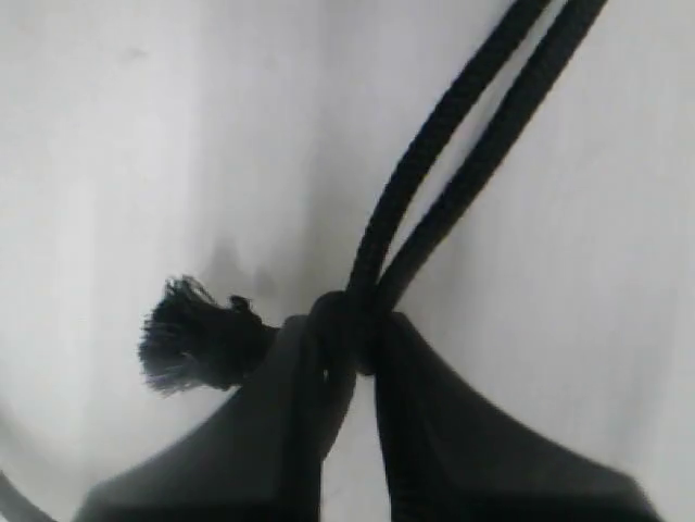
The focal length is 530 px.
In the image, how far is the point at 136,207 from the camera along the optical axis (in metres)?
0.153

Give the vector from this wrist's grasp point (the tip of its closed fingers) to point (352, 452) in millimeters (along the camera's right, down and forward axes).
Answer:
(0, 34, 45)

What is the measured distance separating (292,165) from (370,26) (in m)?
0.043

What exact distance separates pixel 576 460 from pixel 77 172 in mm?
142

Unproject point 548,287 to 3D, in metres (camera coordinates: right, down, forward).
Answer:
(0.059, 0.015, 0.156)

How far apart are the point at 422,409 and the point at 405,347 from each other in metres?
0.021

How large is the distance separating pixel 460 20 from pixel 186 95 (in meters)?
0.077

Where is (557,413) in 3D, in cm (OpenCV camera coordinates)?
(6.4, 5.3, 16.2)

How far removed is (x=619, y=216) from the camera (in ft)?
0.501

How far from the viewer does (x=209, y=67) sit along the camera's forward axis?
14.5 cm

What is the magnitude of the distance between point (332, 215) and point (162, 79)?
5.9cm

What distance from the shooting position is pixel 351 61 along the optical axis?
0.145 meters

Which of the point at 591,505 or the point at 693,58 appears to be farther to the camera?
the point at 693,58

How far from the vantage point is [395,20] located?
0.143 meters

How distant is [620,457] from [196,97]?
16.4 cm

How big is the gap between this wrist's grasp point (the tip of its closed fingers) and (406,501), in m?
0.042

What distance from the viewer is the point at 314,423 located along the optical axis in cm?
9.2

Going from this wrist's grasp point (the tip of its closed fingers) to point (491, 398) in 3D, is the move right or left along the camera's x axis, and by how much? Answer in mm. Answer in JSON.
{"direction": "right", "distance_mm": 42}

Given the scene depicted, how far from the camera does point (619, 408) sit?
0.530 ft

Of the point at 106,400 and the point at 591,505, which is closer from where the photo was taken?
the point at 591,505

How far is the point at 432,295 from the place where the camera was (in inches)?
6.17

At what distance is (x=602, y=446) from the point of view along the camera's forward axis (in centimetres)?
16.4

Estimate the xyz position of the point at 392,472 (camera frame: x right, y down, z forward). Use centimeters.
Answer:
(0.8, 4.3, 9.7)

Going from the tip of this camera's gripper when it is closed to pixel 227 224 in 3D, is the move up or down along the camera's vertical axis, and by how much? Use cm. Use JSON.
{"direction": "up", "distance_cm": 3.5}

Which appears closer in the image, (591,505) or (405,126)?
(591,505)
